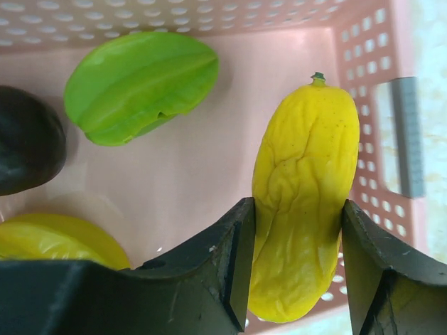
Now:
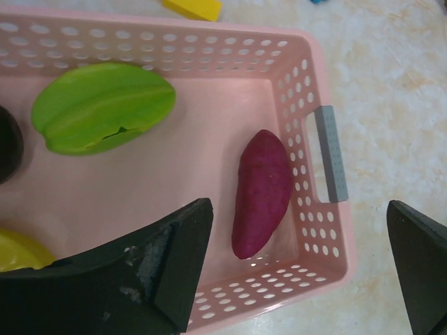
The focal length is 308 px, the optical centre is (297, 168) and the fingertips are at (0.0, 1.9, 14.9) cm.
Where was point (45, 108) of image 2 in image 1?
[76, 99]
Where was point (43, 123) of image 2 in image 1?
[78, 115]
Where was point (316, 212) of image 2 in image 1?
[382, 199]
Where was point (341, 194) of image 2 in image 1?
[416, 190]
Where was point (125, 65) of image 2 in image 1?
[156, 33]
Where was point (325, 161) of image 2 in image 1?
[399, 148]
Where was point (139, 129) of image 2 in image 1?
[180, 113]
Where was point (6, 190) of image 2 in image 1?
[59, 178]
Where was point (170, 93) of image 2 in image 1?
[212, 62]
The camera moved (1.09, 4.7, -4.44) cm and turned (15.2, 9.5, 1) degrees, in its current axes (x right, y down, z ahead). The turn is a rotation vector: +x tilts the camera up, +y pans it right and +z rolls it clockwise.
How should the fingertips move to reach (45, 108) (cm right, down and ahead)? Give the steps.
In image 1: (76, 99)
Lens distortion: small
Corrected for the turn = (76, 99) rotated by (-15.2, -9.5, -1) degrees = (-6, 183)
Disparity in y = 183 - 108 = 75 px
Pixels from centre = 183 - 168 = 15 px
Depth = (focal length * move down - pixels from centre * move ahead) / disparity = (308 * 4.7 - 15 * (-4.44)) / 75 = (1447.6 - (-66.6)) / 75 = 1514.2 / 75 = 20.2 cm
Right of the camera ≈ -16.8 cm
Down from the camera ≈ -4.0 cm
Offset = (right, down, depth) - fingertips = (-16.8, -4.0, 20.2) - (0.0, 1.9, 14.9) = (-16.8, -5.9, 5.3) cm
Would closing now pinch that exact spot? no
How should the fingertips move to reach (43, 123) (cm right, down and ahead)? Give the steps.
In image 1: (78, 115)
Lens distortion: small
Corrected for the turn = (78, 115) rotated by (-15.2, -9.5, -1) degrees = (-8, 201)
Disparity in y = 201 - 123 = 78 px
Pixels from centre = 201 - 168 = 33 px
Depth = (focal length * move down - pixels from centre * move ahead) / disparity = (308 * 4.7 - 33 * (-4.44)) / 78 = (1447.6 - (-146.52)) / 78 = 1594.12 / 78 = 20.4 cm
Right of the camera ≈ -17.0 cm
Down from the camera ≈ -3.1 cm
Offset = (right, down, depth) - fingertips = (-17.0, -3.1, 20.4) - (0.0, 1.9, 14.9) = (-17.0, -5.0, 5.5) cm
Would closing now pinch that exact spot? no
